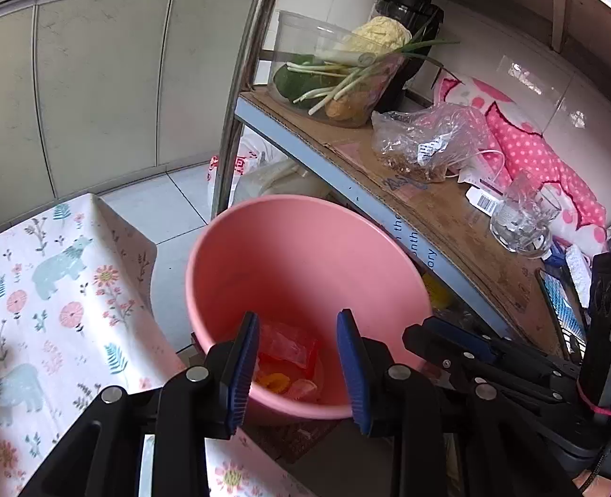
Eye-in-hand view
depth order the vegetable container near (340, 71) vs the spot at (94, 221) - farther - The vegetable container near (340, 71)
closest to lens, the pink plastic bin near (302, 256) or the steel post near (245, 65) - The pink plastic bin
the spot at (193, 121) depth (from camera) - 906 millimetres
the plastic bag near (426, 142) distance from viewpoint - 314 millimetres
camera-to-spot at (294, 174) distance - 565 millimetres
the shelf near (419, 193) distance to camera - 342 millimetres
